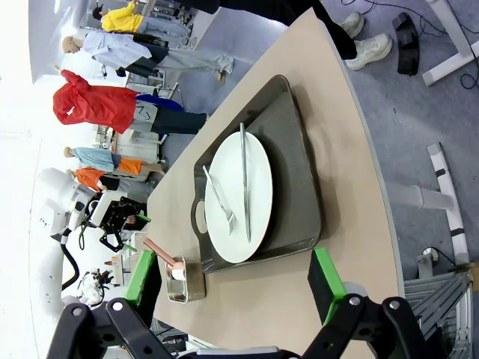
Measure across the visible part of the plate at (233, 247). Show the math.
Physical size ≈ 25.2 cm
Edges: (238, 132), (238, 262)
Size in pixels = 262 - 132 = 130 px
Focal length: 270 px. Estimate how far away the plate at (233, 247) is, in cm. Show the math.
Depth = focal length · physical size / size in pixels = 270 · 25.2 / 130 = 52.3 cm
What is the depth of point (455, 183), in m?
0.800
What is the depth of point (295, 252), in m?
0.373
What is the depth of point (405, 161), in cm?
100.1
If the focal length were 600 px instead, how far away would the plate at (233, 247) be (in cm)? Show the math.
Depth = focal length · physical size / size in pixels = 600 · 25.2 / 130 = 116.3 cm
